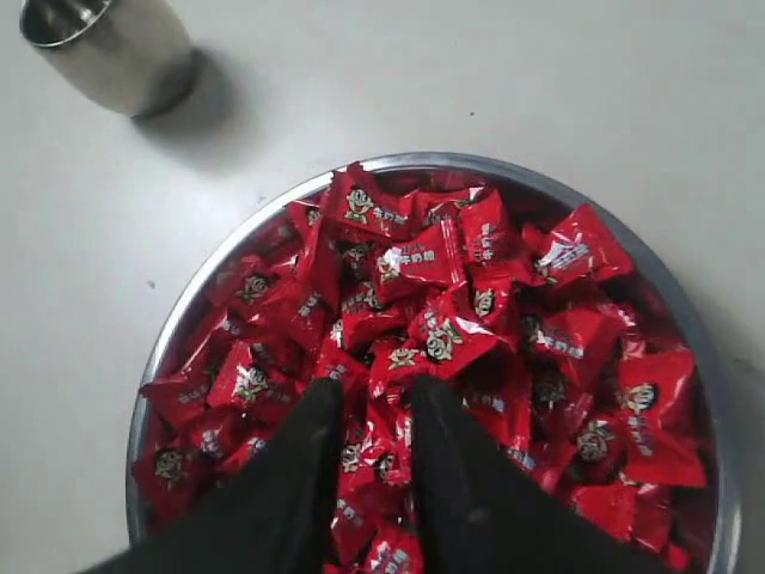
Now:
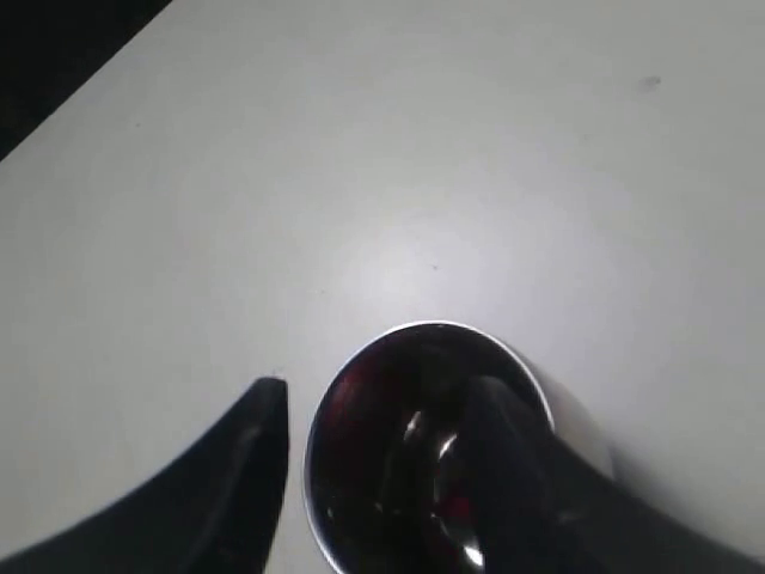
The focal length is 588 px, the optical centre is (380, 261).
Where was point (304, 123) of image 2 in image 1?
out of view
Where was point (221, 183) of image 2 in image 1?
out of view
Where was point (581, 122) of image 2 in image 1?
out of view
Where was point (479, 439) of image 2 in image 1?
on the gripper
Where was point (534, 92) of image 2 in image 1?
out of view
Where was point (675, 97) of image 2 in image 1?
out of view
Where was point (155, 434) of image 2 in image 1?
out of view
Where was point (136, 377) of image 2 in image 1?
out of view
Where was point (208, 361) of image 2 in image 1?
out of view
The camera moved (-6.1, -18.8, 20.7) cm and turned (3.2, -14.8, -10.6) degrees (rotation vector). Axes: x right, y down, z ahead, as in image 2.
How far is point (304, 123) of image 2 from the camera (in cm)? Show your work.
In image 1: out of view, so can't triangulate
Estimated depth ~ 35.0 cm
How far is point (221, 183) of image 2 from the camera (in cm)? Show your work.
In image 1: out of view, so can't triangulate
Estimated depth ~ 36.1 cm
